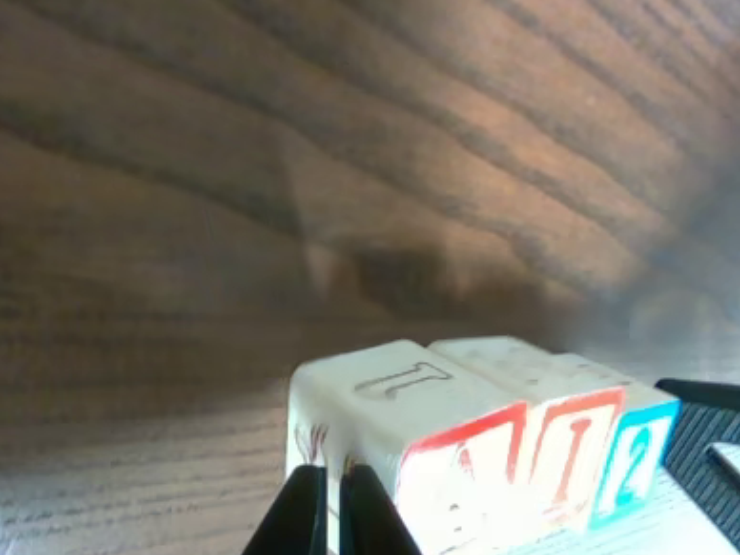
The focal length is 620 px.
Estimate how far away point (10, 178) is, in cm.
7.6
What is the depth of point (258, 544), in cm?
6.7
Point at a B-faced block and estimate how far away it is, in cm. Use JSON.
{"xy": [393, 411], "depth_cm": 9.8}
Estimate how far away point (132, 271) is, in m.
0.089
